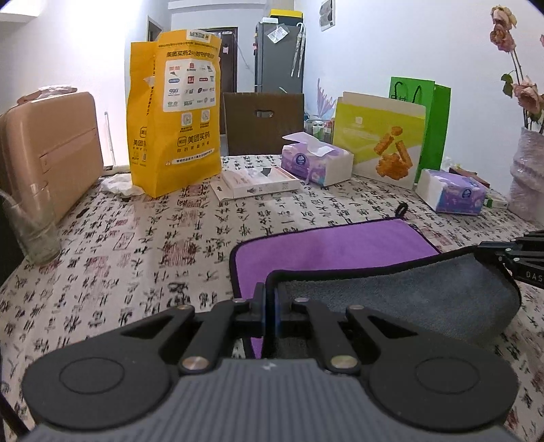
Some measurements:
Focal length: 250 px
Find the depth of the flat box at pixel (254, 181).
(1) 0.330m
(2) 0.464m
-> 2
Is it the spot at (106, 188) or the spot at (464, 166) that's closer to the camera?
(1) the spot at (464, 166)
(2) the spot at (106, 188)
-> 2
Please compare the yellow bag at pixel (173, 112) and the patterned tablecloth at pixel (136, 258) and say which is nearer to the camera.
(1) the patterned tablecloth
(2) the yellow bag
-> 1
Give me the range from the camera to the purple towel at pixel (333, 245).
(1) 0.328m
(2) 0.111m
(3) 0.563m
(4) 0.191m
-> 1
